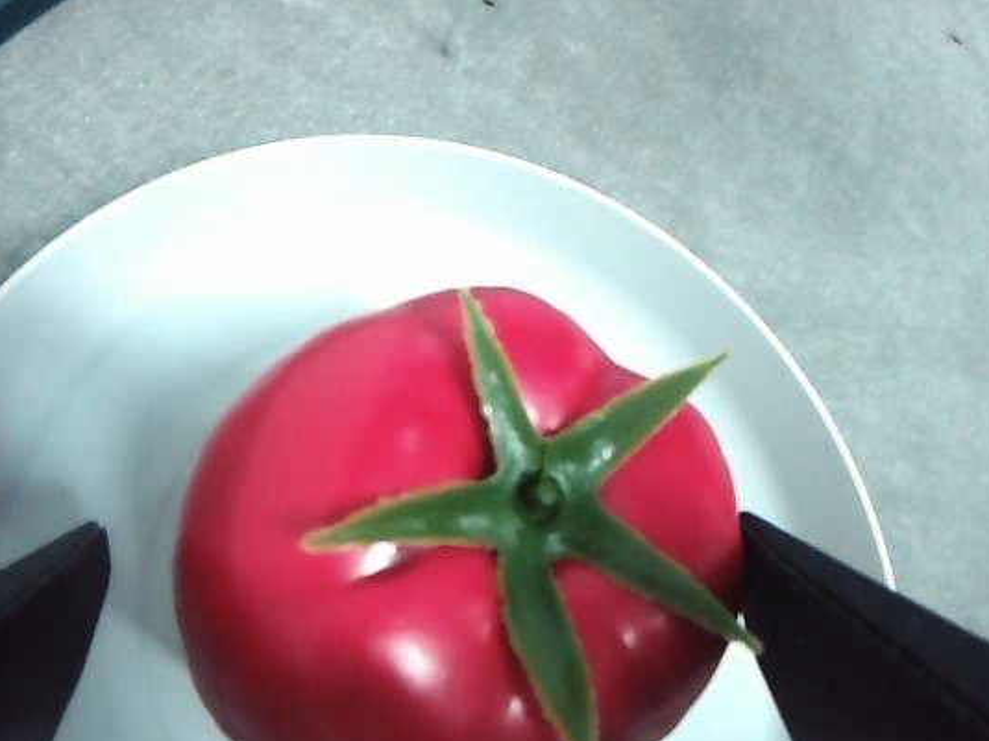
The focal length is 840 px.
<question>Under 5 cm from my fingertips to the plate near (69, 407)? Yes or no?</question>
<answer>no</answer>
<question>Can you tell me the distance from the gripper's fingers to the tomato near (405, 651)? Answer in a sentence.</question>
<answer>The gap between the jaw tips and the tomato near (405, 651) is about 38 mm.</answer>
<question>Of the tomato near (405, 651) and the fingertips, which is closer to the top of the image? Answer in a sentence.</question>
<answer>The fingertips are nearer the top of the image than the tomato near (405, 651).</answer>
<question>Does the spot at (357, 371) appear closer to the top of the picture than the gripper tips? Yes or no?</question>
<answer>Yes.</answer>
